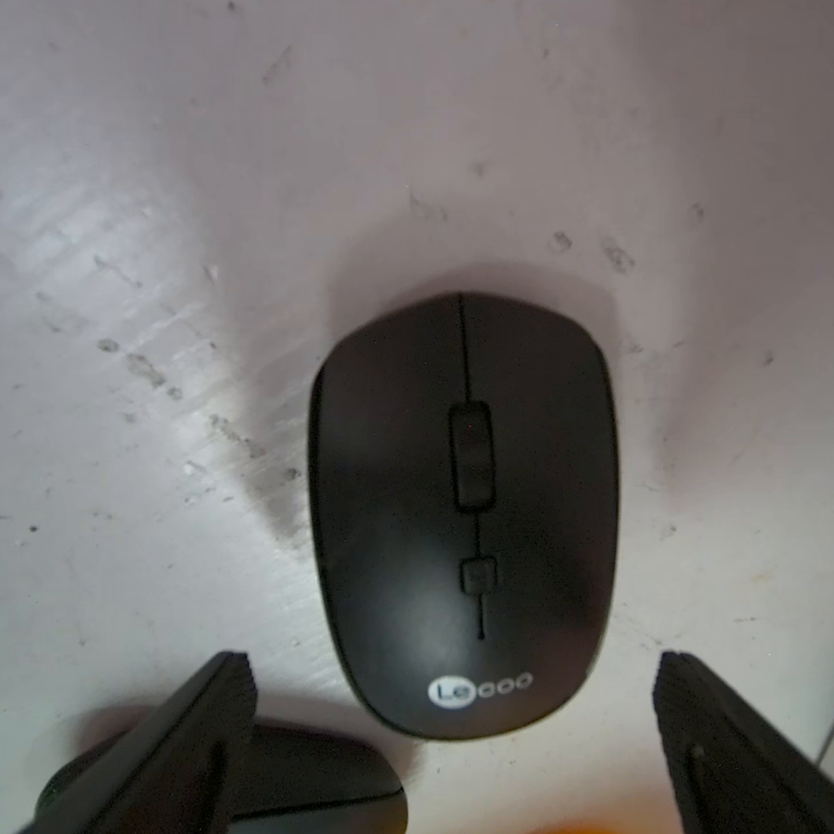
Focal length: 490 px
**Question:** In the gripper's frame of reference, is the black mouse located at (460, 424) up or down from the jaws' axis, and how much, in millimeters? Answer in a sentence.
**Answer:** The gripper's vertical error to the black mouse located at (460, 424), expressed in its own frame, is 50 millimeters up.

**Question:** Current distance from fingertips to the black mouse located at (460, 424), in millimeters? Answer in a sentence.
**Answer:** The distance separating the black mouse located at (460, 424) from the fingertips is 50 millimeters.

